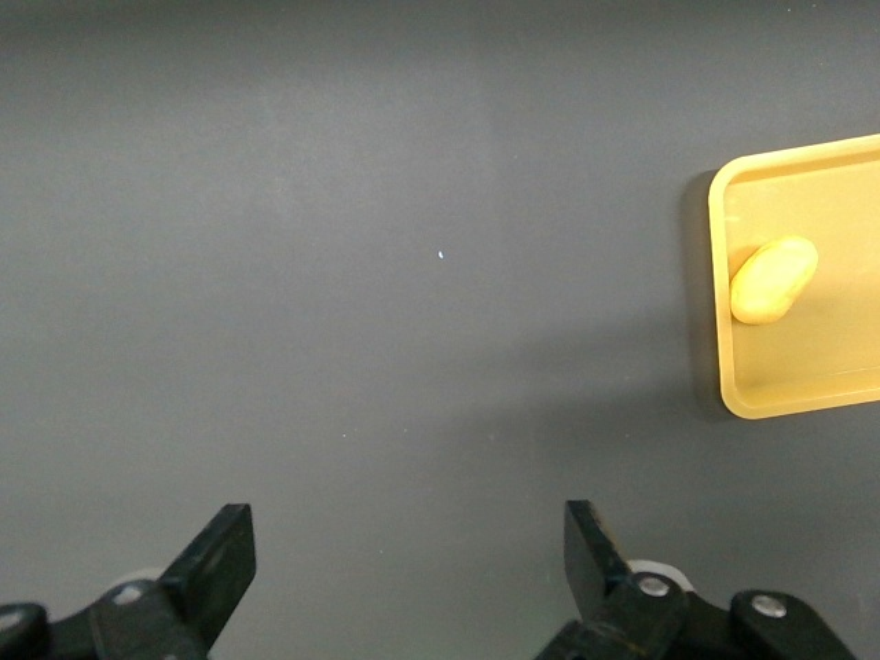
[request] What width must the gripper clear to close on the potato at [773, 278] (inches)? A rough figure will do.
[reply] 2 in.
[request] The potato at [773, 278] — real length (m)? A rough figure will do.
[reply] 0.09 m.
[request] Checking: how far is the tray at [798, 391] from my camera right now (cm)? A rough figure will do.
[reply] 55 cm.
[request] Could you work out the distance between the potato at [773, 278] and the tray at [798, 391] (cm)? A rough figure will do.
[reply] 14 cm.
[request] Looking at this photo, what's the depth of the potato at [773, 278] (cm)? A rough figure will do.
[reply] 49 cm.
